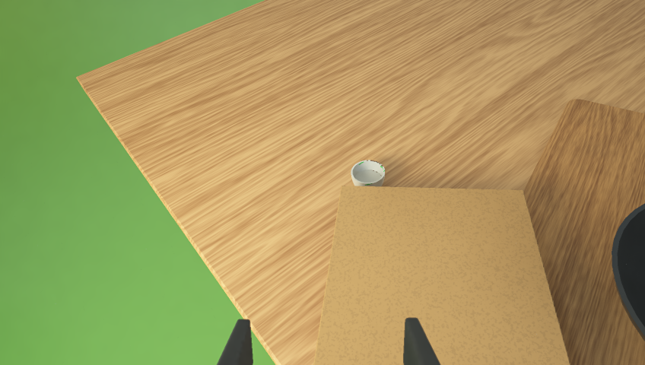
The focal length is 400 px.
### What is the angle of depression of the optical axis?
45 degrees

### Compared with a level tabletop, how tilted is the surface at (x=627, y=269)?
49 degrees

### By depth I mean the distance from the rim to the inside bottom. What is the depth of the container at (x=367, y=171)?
0.011 m

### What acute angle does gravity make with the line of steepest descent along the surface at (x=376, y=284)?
90 degrees

